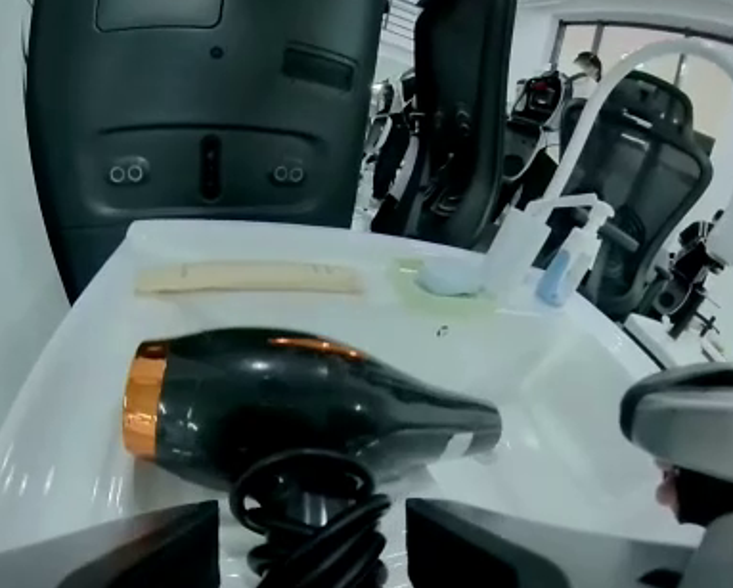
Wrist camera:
How much more distant from the viewpoint is point <310, 112> than point <159, 110>?
a) 5.5 cm
b) 11.3 cm
Answer: b
Checking: how far is point <161, 200> from my camera right now?
a) 36.0 cm
b) 75.7 cm
Answer: a
If I'm looking through this camera, how far away is point <274, 175>?
a) 82.1 cm
b) 43.5 cm
Answer: b
Does the gap between the lens and point <536, 466> exceed 20 cm?
a) Yes
b) No
Answer: a
Point <161, 200> is how far from point <310, 112>?
a) 52.6 cm
b) 12.6 cm
c) 107.2 cm
d) 25.8 cm
Answer: d
